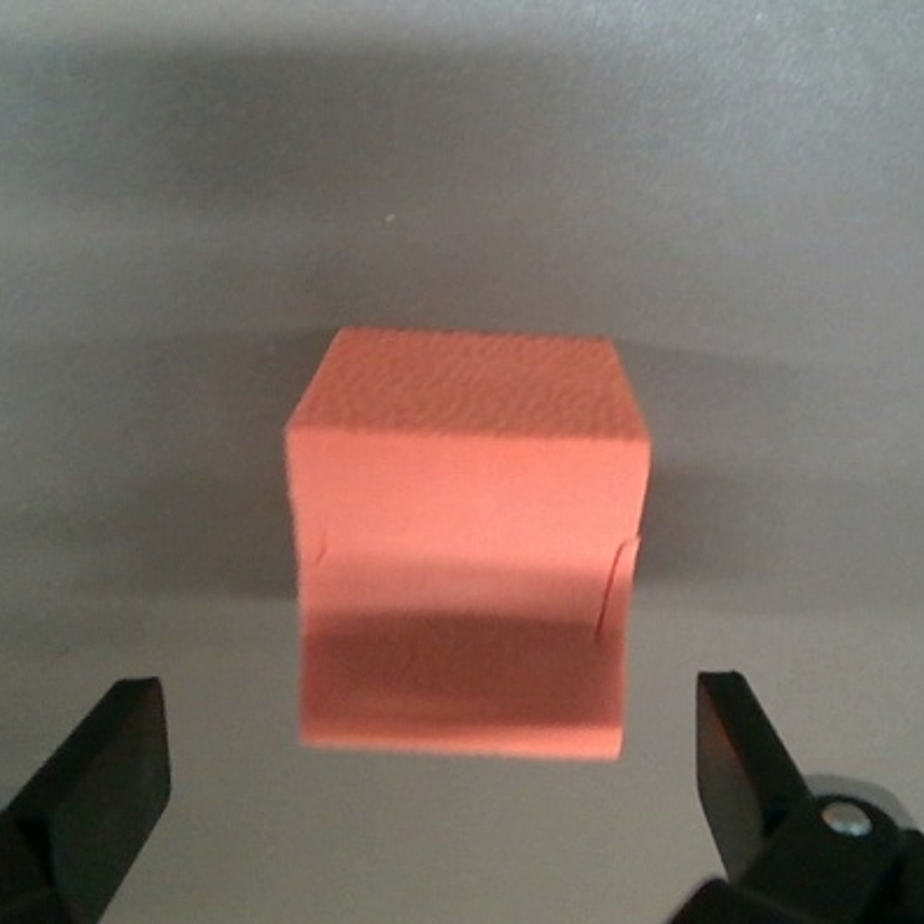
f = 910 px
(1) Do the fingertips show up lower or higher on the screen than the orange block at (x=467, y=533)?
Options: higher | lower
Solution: lower
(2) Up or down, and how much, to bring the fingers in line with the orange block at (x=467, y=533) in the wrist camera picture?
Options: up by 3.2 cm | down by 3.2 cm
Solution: up by 3.2 cm
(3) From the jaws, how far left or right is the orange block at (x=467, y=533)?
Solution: Right by 0.6 cm.
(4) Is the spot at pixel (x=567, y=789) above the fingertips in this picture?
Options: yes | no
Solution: no
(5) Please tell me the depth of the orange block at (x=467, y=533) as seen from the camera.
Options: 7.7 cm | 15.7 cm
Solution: 15.7 cm
